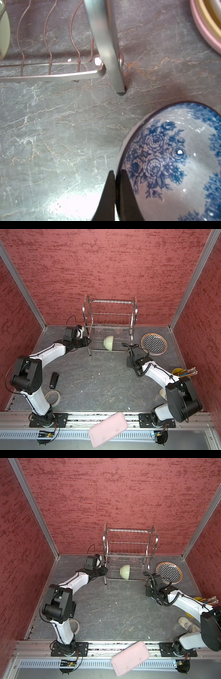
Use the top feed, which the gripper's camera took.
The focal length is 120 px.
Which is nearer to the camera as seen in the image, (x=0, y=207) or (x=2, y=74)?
(x=0, y=207)

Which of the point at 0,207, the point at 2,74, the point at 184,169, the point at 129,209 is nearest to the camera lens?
the point at 129,209

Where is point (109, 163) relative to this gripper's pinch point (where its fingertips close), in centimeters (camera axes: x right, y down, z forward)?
(-0.4, 1.9, 7.3)

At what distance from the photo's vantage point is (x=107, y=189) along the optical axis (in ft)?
0.245

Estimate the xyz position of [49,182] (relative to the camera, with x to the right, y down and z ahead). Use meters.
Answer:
(-0.084, 0.094, 0.180)

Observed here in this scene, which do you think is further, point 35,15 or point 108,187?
point 35,15

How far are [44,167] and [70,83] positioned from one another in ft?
0.387

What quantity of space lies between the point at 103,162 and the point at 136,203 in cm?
11.0

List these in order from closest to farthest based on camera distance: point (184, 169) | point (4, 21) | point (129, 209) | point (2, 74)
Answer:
point (129, 209) → point (184, 169) → point (4, 21) → point (2, 74)

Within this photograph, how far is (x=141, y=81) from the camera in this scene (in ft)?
0.566

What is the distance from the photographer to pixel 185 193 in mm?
137

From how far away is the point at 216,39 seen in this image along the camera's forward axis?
0.131m

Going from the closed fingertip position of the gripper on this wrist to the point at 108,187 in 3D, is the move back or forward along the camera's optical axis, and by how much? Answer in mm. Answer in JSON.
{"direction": "back", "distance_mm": 19}

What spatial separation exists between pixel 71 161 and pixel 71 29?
0.620ft

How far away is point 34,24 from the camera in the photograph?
210 millimetres

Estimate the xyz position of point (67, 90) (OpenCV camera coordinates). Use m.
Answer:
(-0.065, -0.029, 0.189)

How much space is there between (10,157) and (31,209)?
2.98 inches

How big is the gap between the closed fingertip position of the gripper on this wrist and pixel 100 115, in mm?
93

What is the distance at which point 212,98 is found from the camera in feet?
0.510

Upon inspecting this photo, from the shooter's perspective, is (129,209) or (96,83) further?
(96,83)

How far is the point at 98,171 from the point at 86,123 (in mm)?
63

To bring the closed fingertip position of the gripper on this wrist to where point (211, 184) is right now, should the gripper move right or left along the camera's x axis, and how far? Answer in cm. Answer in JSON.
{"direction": "right", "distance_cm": 10.5}

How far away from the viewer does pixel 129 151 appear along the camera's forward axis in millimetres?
110

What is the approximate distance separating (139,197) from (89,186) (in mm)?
76

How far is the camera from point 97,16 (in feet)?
0.193

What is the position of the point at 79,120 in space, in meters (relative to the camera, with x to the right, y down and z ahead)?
(-0.044, 0.013, 0.182)

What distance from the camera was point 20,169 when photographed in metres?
0.189
